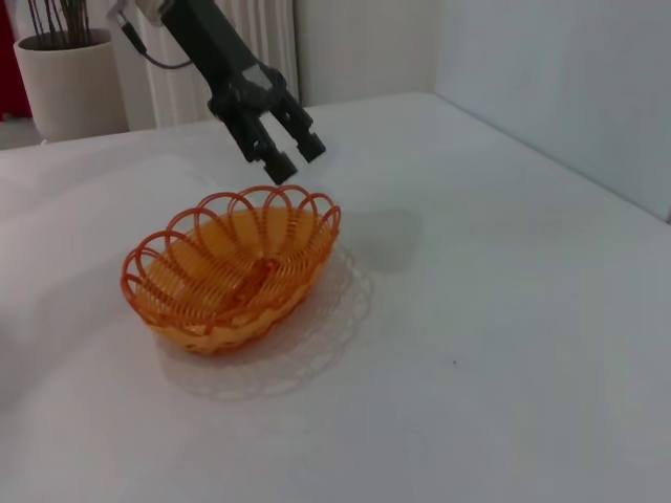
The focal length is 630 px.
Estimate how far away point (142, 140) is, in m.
0.73
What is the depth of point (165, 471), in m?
0.32
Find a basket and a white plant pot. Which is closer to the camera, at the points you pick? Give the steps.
Basket: pixel (198, 304), depth ≈ 44.4 cm
White plant pot: pixel (62, 84), depth ≈ 193.8 cm
Compare the depths: 44.4 < 193.8
Closer to the camera: basket
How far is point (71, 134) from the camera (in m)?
2.00
